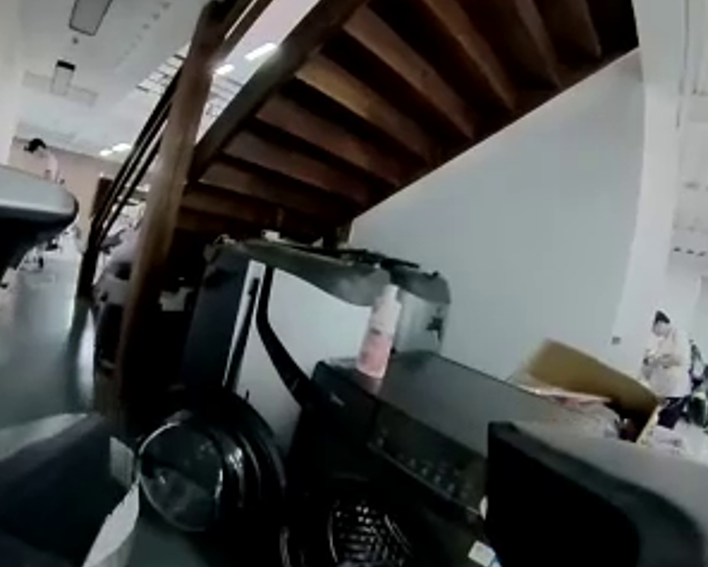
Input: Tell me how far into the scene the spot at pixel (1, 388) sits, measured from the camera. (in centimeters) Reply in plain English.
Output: The estimated depth of the spot at pixel (1, 388) from the camera is 130.0 centimeters.
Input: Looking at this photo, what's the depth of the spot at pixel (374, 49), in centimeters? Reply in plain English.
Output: Along the camera's viewing axis, the spot at pixel (374, 49) is 126.3 centimeters out.
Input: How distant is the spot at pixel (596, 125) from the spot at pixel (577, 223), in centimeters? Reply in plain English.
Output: Measured in 3D, the distance from the spot at pixel (577, 223) to the spot at pixel (596, 125) is 53.9 centimeters.
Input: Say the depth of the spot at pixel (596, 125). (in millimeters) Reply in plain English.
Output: Measured from the camera, the spot at pixel (596, 125) is 1663 millimeters away.
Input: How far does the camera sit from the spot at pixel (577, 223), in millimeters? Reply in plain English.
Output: The z-distance from the camera to the spot at pixel (577, 223) is 1732 millimeters.
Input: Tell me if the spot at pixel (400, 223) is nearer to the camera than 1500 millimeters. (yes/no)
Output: no
